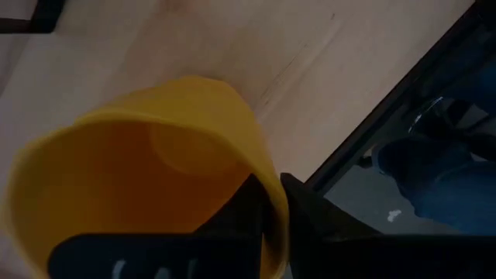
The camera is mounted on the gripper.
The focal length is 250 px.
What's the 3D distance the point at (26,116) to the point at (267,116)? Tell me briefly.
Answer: approx 16.0 cm
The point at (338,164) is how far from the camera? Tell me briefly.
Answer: Maybe 19.6 cm.
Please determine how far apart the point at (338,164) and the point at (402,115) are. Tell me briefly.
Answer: Approximately 5.9 cm.
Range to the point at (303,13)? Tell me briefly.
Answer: I'd estimate 15.4 cm.
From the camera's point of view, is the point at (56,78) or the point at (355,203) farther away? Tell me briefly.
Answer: The point at (355,203) is further.
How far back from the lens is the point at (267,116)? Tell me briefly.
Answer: 17.9 cm or so.
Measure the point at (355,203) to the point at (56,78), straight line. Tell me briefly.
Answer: I get 126.2 cm.
